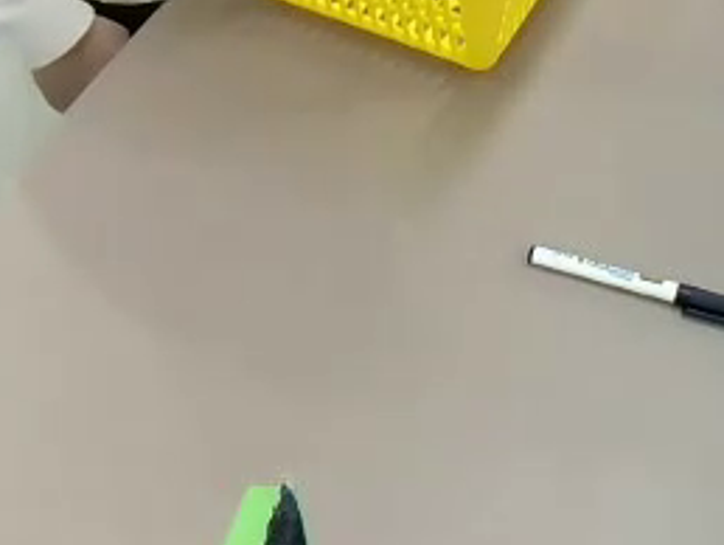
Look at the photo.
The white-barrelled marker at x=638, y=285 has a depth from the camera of 55.7cm.
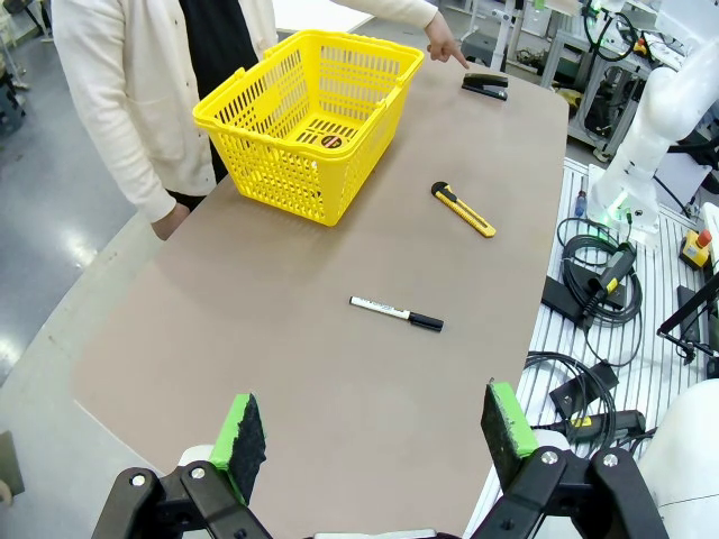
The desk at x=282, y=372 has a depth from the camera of 52.3cm.
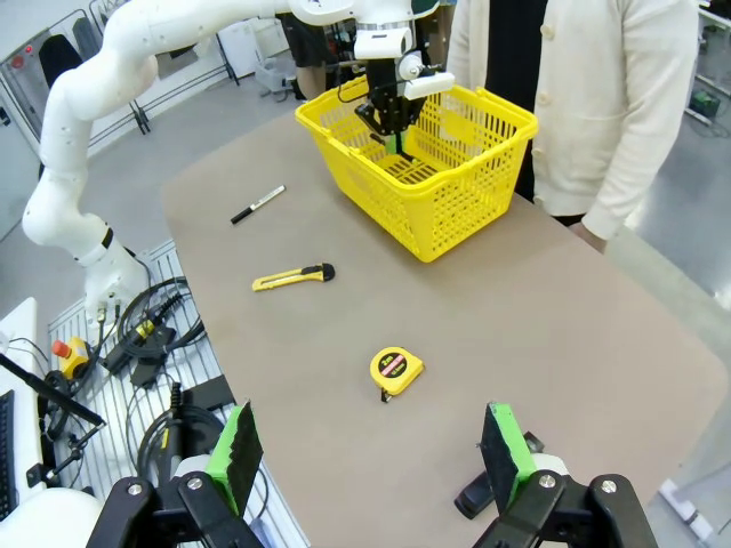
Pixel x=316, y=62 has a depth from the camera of 216.5cm.
